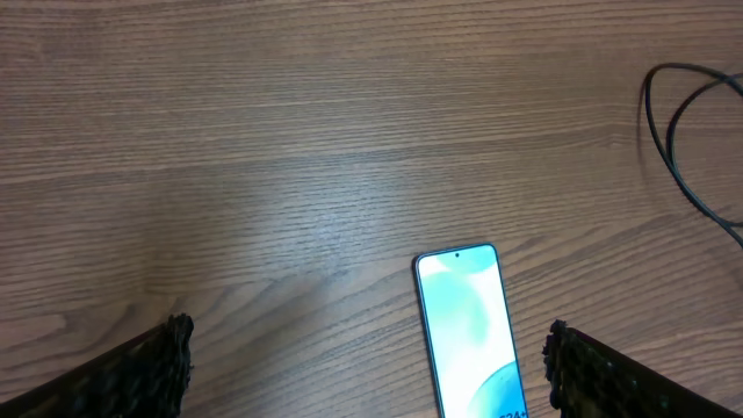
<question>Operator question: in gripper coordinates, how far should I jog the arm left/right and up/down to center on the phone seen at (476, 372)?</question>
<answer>Go 8.5 cm to the right and 18.1 cm down.</answer>
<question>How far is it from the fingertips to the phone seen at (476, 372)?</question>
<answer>Around 24.7 cm to the phone seen at (476, 372).</answer>
